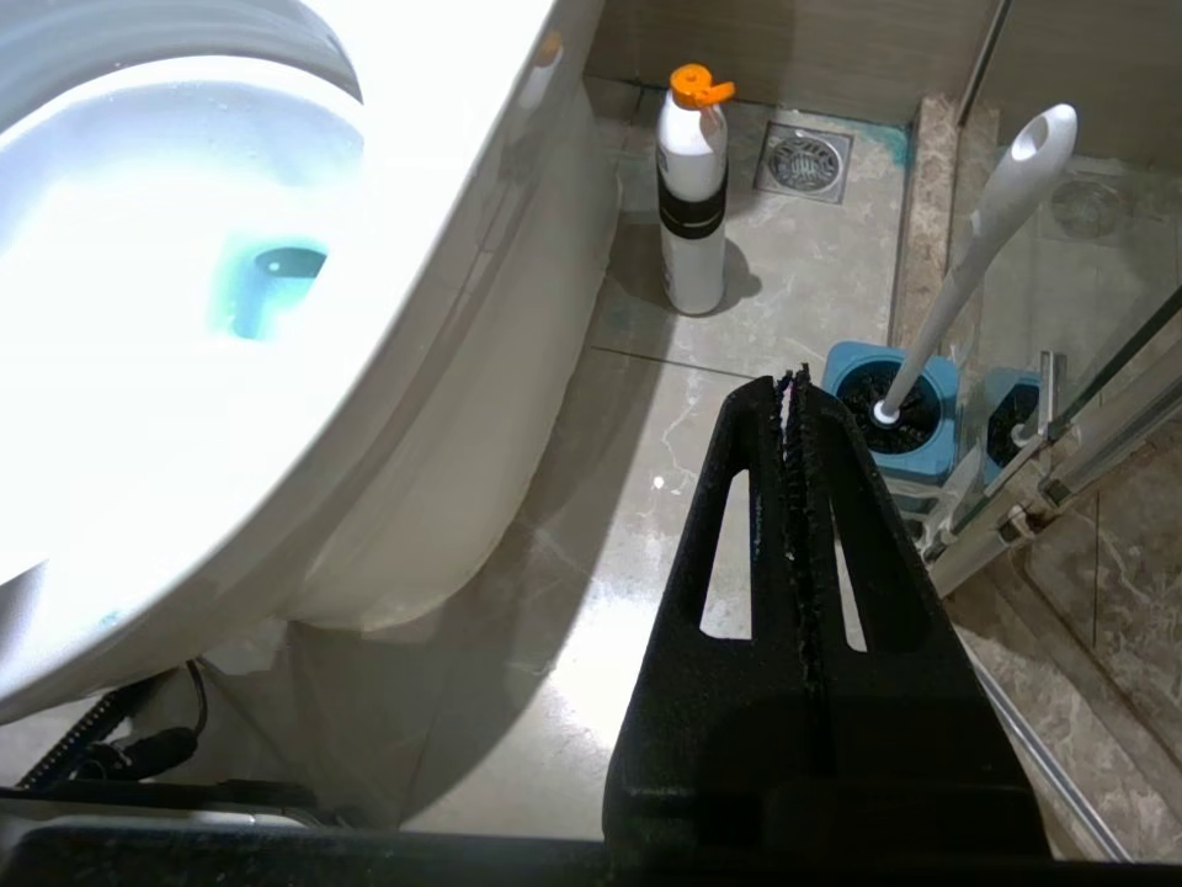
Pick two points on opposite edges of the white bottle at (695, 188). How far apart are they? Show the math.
True size: about 5.6 cm
Endpoints: (658, 187), (726, 190)
Size in the image = sqrt((726 - 658)^2 + (190 - 187)^2) = 68 px
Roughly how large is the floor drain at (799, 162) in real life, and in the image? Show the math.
True size: about 9.4 cm
Endpoints: (761, 156), (844, 169)
Size in the image = sqrt((844 - 761)^2 + (169 - 156)^2) = 84 px
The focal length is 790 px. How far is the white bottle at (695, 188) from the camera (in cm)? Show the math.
Depth = focal length * true size / size in the image = 790 * 5.6 / 68 = 65.1 cm
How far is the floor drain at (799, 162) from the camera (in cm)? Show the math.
Depth = focal length * true size / size in the image = 790 * 9.4 / 84 = 88.4 cm
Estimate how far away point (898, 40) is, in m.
0.80
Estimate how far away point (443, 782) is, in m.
0.64
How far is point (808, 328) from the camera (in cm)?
80.0
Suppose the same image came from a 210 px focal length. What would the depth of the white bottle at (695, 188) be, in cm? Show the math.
Depth = focal length * true size / size in the image = 210 * 5.6 / 68 = 17.3 cm
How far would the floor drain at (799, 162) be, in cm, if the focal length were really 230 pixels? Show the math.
Depth = focal length * true size / size in the image = 230 * 9.4 / 84 = 25.7 cm
